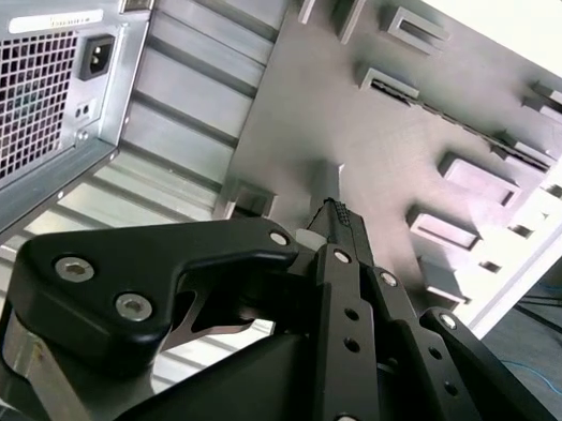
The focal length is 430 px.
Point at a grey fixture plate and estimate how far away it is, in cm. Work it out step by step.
Position in the image: (311, 117)
Edge pixels: (260, 86), (533, 189)
Size in the image = √((533 - 260)² + (189 - 86)²) = 292 px
Real size ≈ 21.5 cm
Distance = focal length × real size / size in the image = 430 × 21.5 / 292 = 31.7 cm
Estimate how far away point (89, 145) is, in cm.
29.1
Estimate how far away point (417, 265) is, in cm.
35.9
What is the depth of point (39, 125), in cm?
22.3
